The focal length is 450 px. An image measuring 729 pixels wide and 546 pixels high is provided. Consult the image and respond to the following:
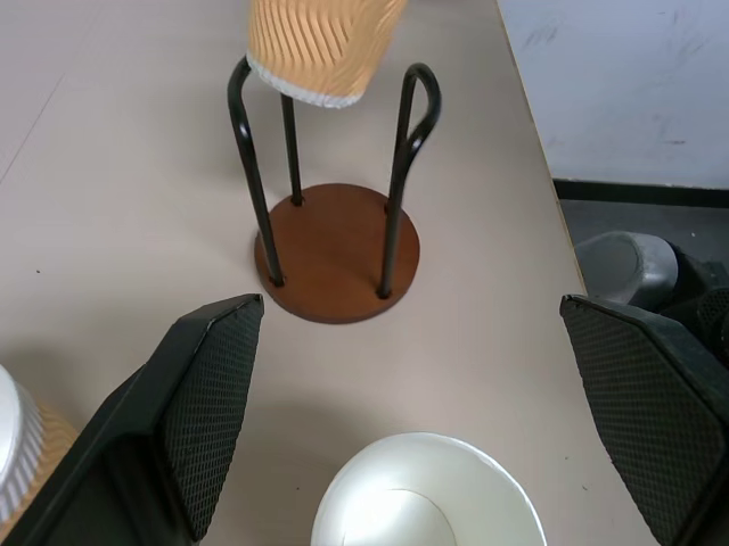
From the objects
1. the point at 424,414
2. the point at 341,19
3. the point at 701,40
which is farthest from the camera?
the point at 701,40

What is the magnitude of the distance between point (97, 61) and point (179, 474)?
445 mm

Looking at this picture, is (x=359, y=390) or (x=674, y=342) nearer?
(x=674, y=342)

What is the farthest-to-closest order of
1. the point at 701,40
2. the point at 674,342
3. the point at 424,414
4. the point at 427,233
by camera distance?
the point at 701,40 → the point at 427,233 → the point at 424,414 → the point at 674,342

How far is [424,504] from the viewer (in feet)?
0.674

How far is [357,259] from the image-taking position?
0.285 m

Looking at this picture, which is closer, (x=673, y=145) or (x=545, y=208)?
(x=545, y=208)

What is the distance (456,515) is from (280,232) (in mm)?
192

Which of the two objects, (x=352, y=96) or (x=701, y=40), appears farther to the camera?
(x=701, y=40)

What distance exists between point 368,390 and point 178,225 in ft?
0.550

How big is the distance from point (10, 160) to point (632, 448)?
0.413m

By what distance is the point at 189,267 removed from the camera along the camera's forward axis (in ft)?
0.932

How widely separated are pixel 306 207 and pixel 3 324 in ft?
0.638

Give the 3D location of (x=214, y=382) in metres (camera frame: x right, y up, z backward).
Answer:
(-0.025, -0.018, -0.074)

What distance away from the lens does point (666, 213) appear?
107.8 centimetres

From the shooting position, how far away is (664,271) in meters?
0.402

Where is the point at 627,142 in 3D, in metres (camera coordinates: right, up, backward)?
(0.576, 0.291, -0.977)

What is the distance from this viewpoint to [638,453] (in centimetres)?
7.4

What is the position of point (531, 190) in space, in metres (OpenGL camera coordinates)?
(0.122, 0.062, -0.328)

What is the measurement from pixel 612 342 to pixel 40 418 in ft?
0.638

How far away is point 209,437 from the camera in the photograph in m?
0.071

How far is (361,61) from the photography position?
17.3 centimetres

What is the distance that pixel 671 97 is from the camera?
886mm
